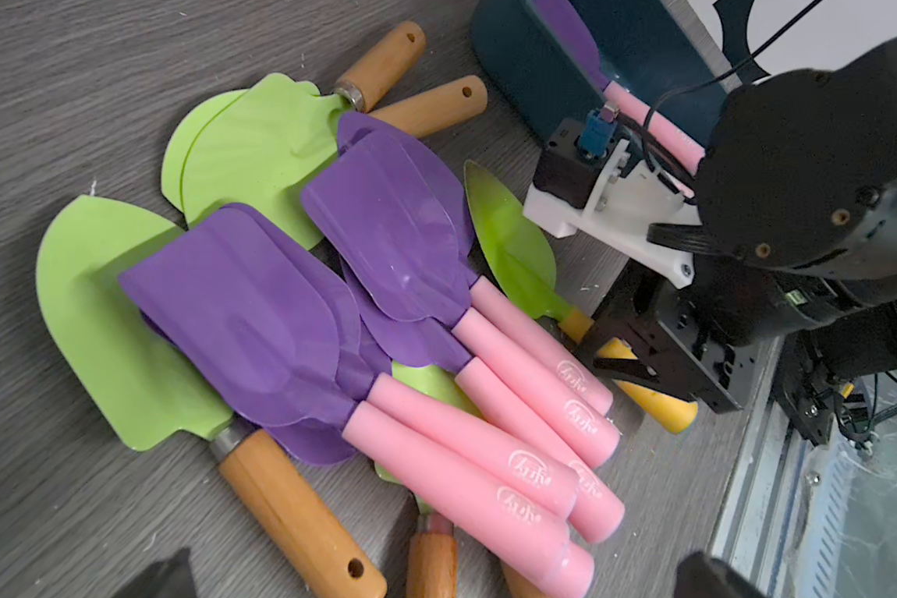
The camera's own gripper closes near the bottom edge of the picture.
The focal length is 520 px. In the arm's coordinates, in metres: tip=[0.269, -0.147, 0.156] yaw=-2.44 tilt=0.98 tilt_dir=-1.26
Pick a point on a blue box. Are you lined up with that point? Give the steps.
Blue box: at (507, 58)
Where the gripper would land if lowered straight down: (250, 563)
Gap right in the picture ~ 0.128 m
Gap up in the picture ~ 0.287 m
Picture right, in the arm's axes = (cos(yaw), sin(yaw)) = (cos(-2.44), sin(-2.44)) = (-0.764, -0.645)
Picture up, in the arm's axes = (-sin(yaw), cos(yaw)) = (0.645, -0.764)
Move = gap right * picture right + gap up * picture up = 0.128 * (-0.764, -0.645) + 0.287 * (0.645, -0.764) = (0.087, -0.302) m
Target = tip + move = (0.269, -0.147) + (0.087, -0.302) = (0.356, -0.449) m
Distance to move = sqrt(0.087**2 + (-0.302)**2) = 0.314 m
Lined up (within 0.02 m)? 0.314 >= 0.02, so no
